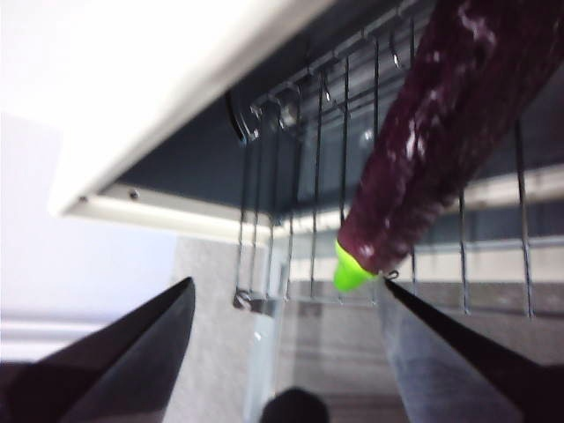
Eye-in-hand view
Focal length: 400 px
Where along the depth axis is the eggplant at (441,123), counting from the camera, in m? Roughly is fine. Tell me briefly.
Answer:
The depth at the eggplant at (441,123) is 0.14 metres.
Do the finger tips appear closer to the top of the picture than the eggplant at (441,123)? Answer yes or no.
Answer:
No.
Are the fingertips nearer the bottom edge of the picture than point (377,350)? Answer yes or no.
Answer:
No.
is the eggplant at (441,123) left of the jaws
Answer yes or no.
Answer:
no
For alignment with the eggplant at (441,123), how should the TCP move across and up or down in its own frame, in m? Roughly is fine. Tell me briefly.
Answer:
Shift 0.05 metres to the right and 0.05 metres up.
